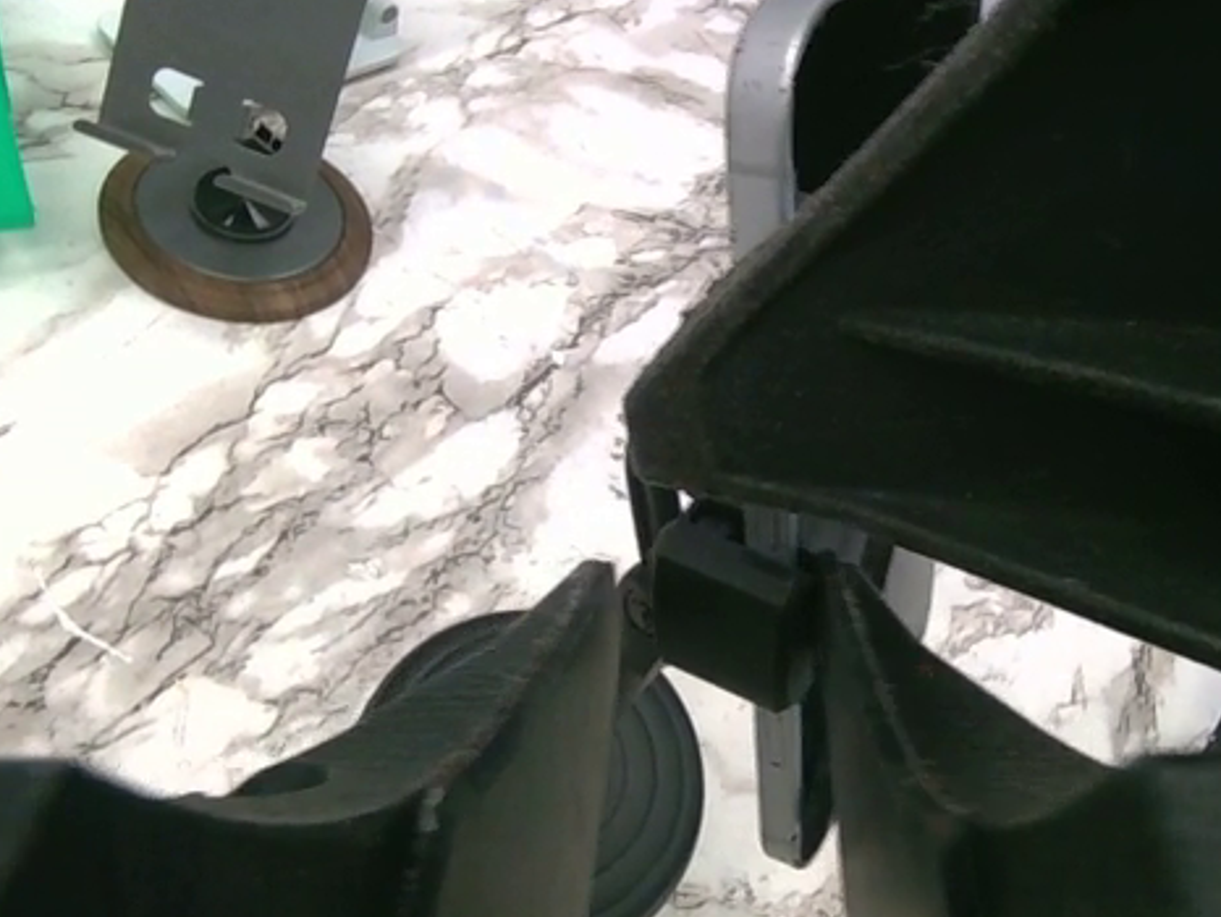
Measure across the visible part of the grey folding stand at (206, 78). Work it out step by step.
Real size ~ 7.3 cm
Endpoints: (109, 77), (342, 81)
Apparent size = sqrt((342 - 109)**2 + (81 - 77)**2) = 233 px
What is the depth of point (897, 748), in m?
0.081
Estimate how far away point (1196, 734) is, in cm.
46.2
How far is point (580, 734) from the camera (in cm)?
9.6
